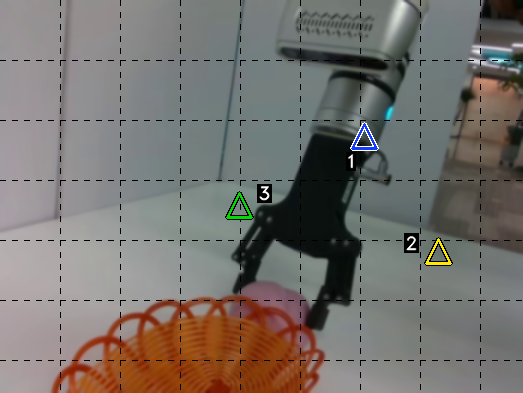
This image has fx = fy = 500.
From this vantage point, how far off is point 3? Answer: 0.822 m
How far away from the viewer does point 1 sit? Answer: 0.365 m
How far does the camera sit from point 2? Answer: 0.733 m
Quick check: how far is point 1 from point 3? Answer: 0.473 m
